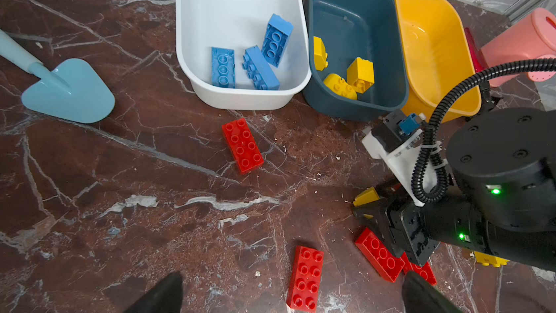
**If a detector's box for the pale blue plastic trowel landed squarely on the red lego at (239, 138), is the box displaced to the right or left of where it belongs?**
right

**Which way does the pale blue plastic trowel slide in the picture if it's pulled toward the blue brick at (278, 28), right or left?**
right

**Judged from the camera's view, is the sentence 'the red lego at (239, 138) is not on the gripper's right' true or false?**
true

